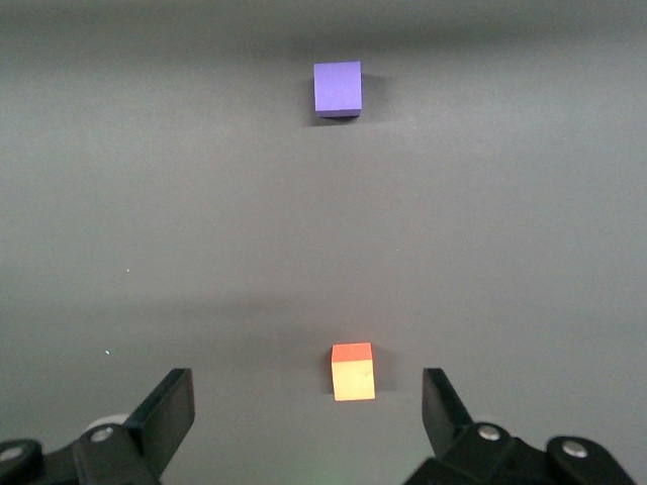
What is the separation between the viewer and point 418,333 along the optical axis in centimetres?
62.7

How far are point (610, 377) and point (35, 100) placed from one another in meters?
1.001

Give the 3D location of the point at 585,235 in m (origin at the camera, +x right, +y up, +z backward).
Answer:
(0.394, 0.012, -0.588)

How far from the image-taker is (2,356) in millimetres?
669

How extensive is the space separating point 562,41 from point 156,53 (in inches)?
22.99

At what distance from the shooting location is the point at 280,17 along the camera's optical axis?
1.826 ft

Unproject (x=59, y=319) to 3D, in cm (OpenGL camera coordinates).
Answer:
(-45.0, -12.8, -65.3)

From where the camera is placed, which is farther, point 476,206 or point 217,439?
point 217,439

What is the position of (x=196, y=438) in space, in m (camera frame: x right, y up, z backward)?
(-0.226, -0.339, -0.679)

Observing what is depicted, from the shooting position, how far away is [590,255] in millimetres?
592

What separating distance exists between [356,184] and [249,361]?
0.338 m

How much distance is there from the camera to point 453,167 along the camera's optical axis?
58.1cm

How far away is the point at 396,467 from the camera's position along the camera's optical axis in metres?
0.671

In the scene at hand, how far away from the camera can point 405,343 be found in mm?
631

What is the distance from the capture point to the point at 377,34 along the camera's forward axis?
555 mm

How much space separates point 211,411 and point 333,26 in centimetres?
64.4

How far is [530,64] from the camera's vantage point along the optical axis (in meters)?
0.552

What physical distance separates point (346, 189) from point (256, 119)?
0.170 meters

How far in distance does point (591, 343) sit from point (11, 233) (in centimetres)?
95.1

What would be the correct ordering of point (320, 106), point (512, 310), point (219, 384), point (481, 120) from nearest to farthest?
point (320, 106) < point (481, 120) < point (512, 310) < point (219, 384)

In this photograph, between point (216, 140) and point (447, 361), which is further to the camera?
point (447, 361)

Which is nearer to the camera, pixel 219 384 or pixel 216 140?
pixel 216 140

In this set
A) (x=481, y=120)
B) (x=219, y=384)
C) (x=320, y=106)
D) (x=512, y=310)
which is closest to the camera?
(x=320, y=106)
